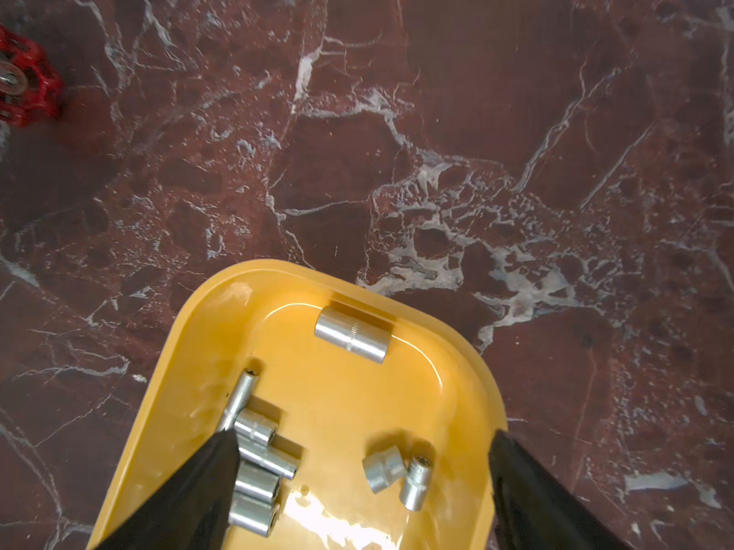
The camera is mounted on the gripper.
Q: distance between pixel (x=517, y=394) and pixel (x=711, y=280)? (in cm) Straight line: 13.4 cm.
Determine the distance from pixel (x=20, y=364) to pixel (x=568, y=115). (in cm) Around 43.2 cm, point to point.
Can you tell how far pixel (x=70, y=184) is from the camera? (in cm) Approximately 24.0 cm.
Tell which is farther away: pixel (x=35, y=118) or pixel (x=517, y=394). It would be pixel (x=35, y=118).
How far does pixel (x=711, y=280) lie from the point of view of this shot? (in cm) It's roughly 19.5 cm from the lens.
